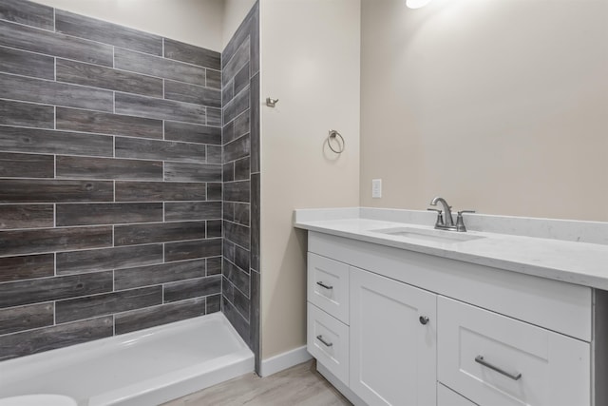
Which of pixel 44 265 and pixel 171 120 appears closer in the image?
pixel 44 265

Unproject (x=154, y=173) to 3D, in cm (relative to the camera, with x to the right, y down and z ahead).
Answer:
(-107, -21, 202)

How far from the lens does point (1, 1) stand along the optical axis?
1.60 m

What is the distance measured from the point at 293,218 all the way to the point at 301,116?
2.09 ft

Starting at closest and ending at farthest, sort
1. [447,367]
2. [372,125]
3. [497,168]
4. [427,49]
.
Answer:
[447,367]
[497,168]
[427,49]
[372,125]

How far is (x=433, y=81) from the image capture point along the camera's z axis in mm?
1560

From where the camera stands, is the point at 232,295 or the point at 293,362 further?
the point at 232,295

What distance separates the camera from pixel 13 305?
164 cm

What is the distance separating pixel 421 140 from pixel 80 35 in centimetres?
220

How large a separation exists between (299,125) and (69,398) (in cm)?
174

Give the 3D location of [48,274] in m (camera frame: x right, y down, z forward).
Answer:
(-1.55, 0.43, 1.71)

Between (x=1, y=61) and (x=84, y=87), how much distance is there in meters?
0.38

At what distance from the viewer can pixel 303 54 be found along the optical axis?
1765mm

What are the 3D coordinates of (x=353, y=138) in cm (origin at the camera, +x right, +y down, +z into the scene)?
(35, -46, 200)

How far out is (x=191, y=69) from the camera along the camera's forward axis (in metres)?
2.14

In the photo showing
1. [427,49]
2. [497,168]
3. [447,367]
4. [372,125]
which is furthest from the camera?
[372,125]

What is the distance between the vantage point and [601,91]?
1.02m

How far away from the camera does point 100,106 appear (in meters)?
1.84

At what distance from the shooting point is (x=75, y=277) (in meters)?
1.79

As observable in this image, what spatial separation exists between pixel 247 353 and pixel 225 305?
58 centimetres

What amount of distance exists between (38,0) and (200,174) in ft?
4.44

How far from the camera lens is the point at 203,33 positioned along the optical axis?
7.23ft
